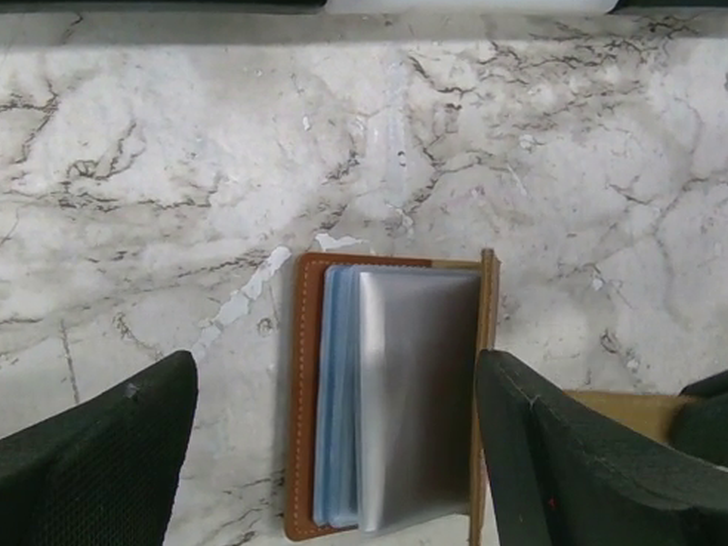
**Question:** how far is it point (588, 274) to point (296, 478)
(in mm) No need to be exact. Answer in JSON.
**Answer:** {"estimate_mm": 159}

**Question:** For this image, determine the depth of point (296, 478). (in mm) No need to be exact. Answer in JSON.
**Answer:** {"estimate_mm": 230}

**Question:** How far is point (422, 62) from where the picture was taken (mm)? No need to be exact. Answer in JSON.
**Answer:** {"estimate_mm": 253}

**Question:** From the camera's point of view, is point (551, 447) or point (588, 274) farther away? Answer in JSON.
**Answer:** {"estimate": "point (588, 274)"}

